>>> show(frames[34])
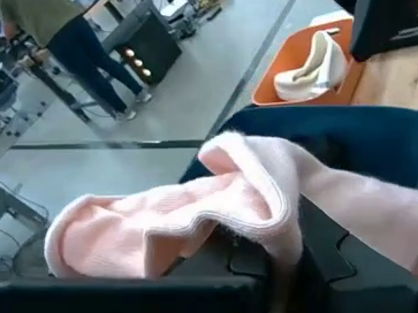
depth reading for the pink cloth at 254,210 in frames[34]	0.076m
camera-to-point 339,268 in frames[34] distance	0.060m
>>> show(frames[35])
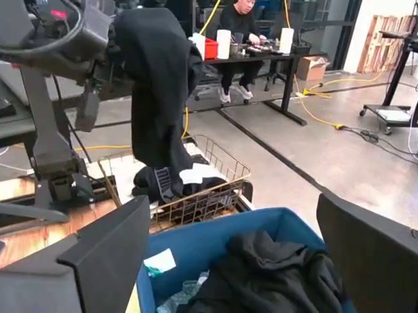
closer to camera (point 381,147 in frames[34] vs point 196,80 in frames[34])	Point 381,147 in frames[34]
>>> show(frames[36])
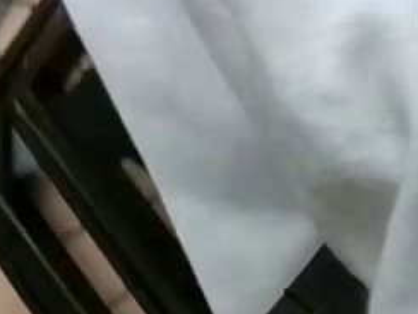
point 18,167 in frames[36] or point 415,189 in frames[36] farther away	Point 18,167 in frames[36]
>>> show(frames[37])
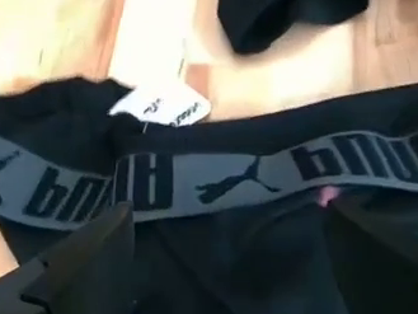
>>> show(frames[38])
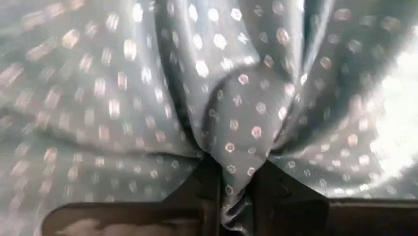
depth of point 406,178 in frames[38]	0.113m
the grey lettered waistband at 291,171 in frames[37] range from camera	0.172m
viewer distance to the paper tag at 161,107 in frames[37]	0.212m
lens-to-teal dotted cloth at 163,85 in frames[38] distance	0.098m
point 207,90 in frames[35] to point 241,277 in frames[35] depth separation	3.263m
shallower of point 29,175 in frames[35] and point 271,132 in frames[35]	Point 29,175 in frames[35]
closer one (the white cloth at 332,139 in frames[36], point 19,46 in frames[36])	The white cloth at 332,139 in frames[36]
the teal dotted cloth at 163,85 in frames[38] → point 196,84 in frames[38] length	0.016m
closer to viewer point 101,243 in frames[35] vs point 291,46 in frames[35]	Point 101,243 in frames[35]
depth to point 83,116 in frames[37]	0.214m
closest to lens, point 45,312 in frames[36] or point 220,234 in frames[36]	Point 220,234 in frames[36]
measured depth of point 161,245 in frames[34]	0.088m
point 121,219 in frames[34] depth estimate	0.106m
